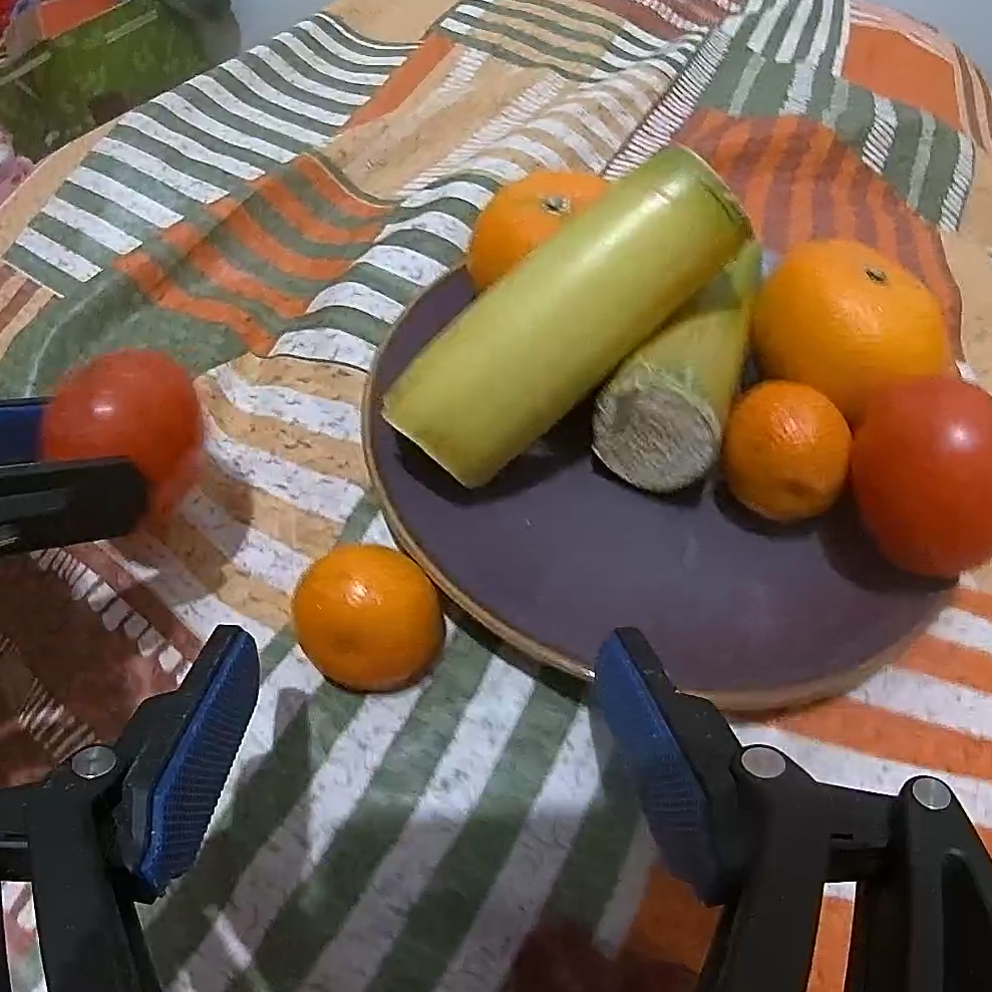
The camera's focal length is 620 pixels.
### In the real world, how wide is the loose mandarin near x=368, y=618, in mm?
32 millimeters.

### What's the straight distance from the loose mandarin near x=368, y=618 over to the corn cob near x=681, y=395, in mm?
89 millimeters.

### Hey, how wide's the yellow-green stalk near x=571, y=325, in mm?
35 millimeters.

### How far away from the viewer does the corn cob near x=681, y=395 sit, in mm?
139 millimeters.

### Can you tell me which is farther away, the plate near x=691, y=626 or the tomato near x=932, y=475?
The plate.

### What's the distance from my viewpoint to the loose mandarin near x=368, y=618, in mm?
128 millimeters.

